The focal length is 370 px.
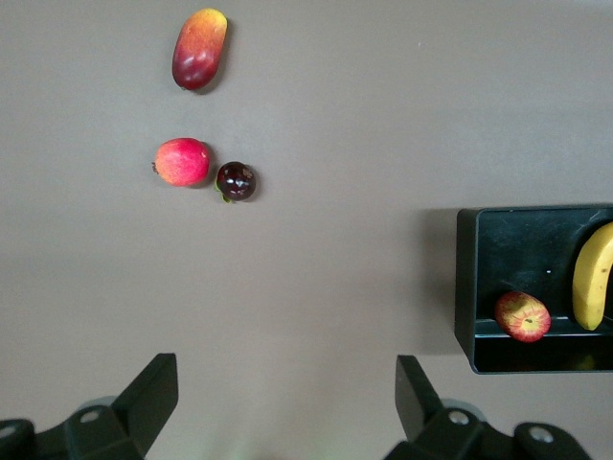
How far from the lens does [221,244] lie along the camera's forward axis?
2.056ft

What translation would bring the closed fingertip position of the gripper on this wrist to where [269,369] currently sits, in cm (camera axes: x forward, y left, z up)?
(49.1, 6.0, -17.7)

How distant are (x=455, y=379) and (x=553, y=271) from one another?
24.5cm

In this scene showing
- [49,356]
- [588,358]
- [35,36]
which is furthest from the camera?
[49,356]

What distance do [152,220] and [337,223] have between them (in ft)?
1.023

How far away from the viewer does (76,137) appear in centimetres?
61.2

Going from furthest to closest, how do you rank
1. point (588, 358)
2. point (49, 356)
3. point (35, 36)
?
point (49, 356) > point (35, 36) > point (588, 358)

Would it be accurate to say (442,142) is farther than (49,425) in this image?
No

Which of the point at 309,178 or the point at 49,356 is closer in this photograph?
the point at 309,178

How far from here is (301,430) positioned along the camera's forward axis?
0.670 meters

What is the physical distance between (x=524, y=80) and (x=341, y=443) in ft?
2.239

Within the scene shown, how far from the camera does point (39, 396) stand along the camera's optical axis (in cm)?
68.5

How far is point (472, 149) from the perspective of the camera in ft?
1.920

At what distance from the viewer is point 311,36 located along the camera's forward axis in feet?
1.877

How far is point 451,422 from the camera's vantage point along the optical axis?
10.2 cm

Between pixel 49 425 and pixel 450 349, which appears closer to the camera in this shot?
pixel 450 349

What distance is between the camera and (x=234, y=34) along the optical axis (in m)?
0.577

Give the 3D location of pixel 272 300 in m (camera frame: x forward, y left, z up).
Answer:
(0.637, 0.064, -0.113)

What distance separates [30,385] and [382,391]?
25.49 inches

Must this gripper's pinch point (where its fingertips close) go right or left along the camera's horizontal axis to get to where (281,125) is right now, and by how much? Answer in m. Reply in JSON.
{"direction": "left", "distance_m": 0.035}

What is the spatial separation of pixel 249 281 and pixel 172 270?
13.4cm

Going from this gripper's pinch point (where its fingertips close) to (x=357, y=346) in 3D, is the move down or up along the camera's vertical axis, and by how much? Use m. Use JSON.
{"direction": "down", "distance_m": 0.132}

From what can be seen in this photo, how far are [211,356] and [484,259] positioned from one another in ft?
1.630

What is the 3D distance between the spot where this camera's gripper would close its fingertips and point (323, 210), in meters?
0.458

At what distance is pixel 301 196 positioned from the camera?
0.608 meters

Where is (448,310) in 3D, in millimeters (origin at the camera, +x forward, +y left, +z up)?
(627, -236, -130)

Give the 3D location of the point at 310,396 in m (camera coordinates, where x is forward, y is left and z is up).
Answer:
(0.660, -0.002, -0.289)
